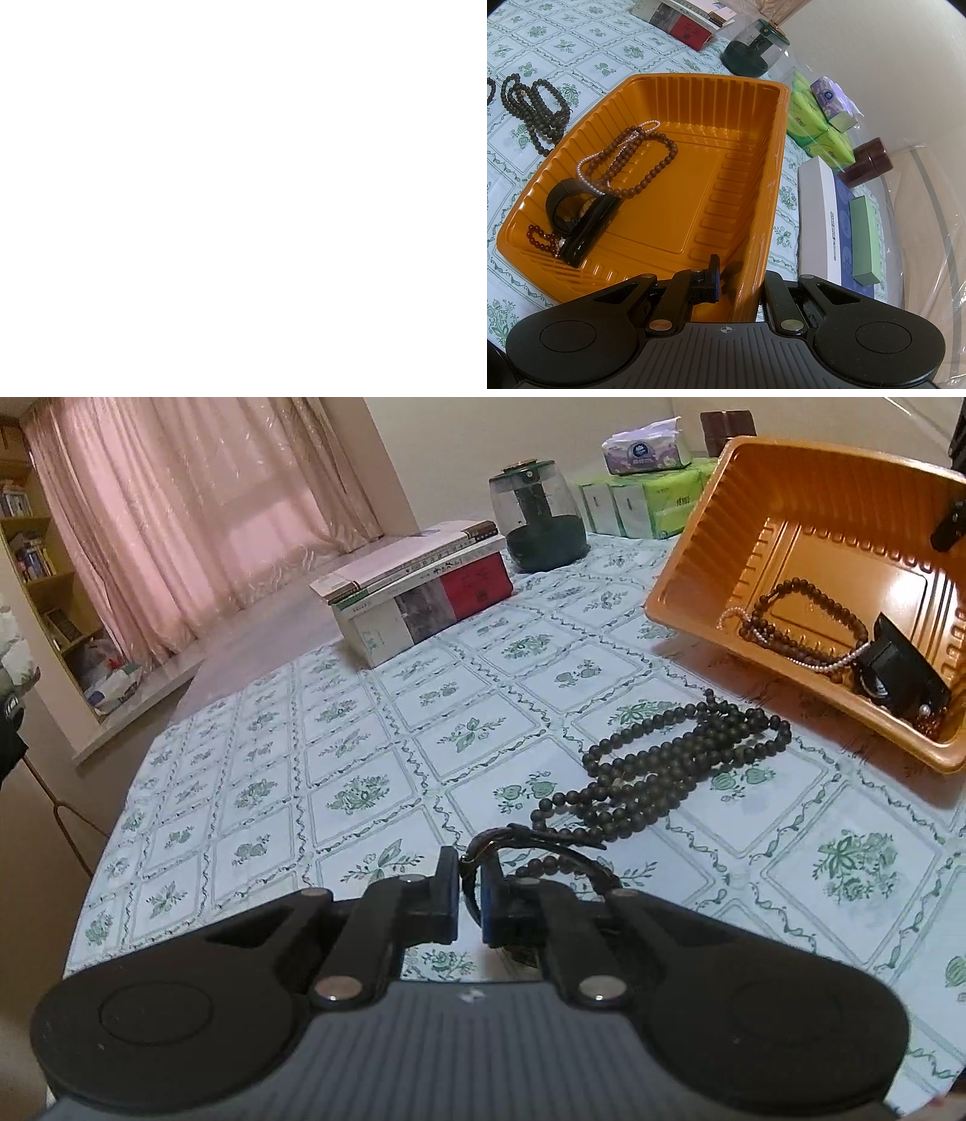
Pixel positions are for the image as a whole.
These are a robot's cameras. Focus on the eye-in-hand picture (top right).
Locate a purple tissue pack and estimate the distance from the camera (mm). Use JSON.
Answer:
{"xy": [831, 98], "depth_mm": 476}

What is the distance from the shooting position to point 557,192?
0.15m

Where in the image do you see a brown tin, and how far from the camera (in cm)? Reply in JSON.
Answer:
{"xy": [867, 161], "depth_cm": 54.9}

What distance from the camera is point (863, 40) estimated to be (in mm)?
817

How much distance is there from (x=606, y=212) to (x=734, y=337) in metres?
0.16

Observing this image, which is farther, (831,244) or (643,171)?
(831,244)

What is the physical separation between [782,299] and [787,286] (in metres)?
0.01

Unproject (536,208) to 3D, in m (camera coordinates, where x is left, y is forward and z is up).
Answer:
(0.167, 0.144, -0.001)

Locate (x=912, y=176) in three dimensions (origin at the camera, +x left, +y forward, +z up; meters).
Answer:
(-1.268, 1.114, 0.215)

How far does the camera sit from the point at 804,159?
507mm

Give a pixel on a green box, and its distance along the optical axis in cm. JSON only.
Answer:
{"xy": [864, 236], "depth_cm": 39.7}

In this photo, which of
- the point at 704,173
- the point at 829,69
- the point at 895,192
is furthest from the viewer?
the point at 895,192

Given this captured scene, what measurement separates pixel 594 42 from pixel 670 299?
17.14 inches

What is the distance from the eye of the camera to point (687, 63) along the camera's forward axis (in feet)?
1.28

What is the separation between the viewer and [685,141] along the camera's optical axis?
25.0 cm

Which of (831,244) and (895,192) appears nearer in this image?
(831,244)

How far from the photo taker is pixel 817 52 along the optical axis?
3.242 ft

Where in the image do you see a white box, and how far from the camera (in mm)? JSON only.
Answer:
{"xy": [819, 215], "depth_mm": 373}

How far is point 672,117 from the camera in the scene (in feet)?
0.87

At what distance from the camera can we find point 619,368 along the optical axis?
0.04m

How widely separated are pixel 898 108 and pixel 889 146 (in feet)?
1.05
